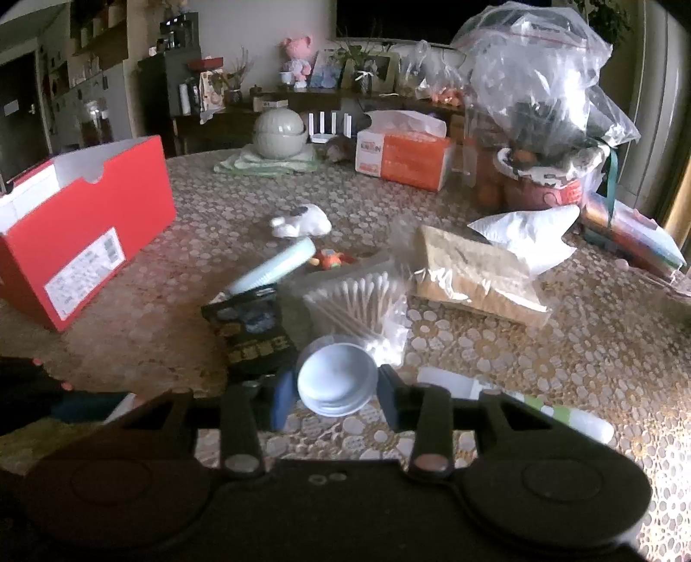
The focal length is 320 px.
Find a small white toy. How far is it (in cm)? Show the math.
Pixel: (308, 219)
Edges: (270, 222), (328, 219)
Size in pixels = √((328 - 270)² + (222 - 219)²) = 58 px
Physical size ≈ 5.7 cm
Depth = focal length × physical size / size in pixels = 320 × 5.7 / 58 = 31.4 cm
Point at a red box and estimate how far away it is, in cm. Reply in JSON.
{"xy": [82, 213], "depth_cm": 21.3}
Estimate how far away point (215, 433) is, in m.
0.163
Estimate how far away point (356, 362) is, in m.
0.137
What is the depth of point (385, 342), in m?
0.189
